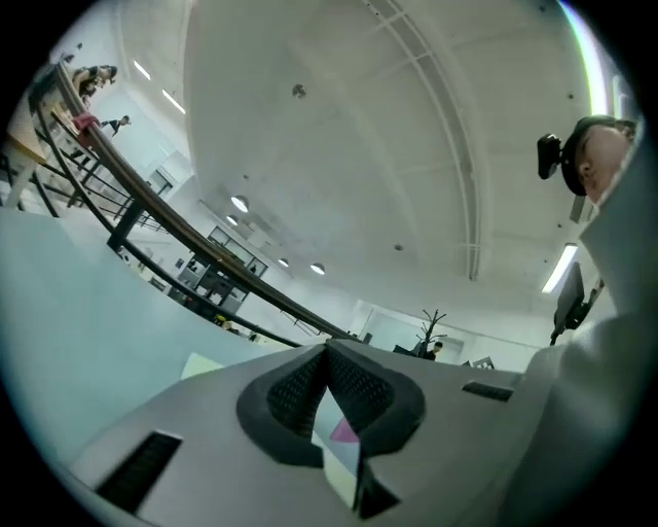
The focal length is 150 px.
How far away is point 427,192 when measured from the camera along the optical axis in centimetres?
256.2

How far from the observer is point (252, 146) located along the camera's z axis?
10.193ft

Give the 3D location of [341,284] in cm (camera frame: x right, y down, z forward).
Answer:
(48.4, 82.9, 614.2)

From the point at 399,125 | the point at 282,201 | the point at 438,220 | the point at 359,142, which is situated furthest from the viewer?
the point at 282,201

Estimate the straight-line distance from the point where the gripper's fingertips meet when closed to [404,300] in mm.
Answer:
4830

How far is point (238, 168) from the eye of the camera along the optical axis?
388.4 centimetres

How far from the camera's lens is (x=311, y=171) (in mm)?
3296

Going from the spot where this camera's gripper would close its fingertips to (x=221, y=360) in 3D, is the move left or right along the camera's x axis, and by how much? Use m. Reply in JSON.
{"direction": "left", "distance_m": 0.336}

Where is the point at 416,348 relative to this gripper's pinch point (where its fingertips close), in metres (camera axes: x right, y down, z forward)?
(1.046, 0.970, 1.491)

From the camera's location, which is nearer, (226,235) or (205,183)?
(205,183)

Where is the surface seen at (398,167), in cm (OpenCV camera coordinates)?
(126.2, -177.8, 245.3)

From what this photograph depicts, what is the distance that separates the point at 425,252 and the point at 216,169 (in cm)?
657.4

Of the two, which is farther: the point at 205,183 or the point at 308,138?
the point at 205,183

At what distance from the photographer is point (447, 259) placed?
11.326 feet

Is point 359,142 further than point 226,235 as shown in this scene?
No

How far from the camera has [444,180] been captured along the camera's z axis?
7.187 feet

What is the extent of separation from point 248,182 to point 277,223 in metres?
1.835

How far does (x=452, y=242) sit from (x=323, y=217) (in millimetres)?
3426

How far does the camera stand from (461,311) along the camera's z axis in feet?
10.456

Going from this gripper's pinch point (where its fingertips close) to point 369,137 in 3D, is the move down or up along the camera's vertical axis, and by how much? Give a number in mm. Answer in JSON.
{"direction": "up", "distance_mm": 2259}

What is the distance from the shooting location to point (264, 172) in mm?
3766

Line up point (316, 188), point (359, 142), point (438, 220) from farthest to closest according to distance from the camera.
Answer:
point (316, 188)
point (438, 220)
point (359, 142)

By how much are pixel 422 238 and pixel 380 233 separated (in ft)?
3.402

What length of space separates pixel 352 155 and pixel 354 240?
2382mm

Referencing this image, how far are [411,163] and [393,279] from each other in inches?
137.21

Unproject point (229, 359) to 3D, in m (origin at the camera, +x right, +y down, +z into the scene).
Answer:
(-0.324, 0.312, 0.407)

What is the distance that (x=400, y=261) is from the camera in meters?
4.361
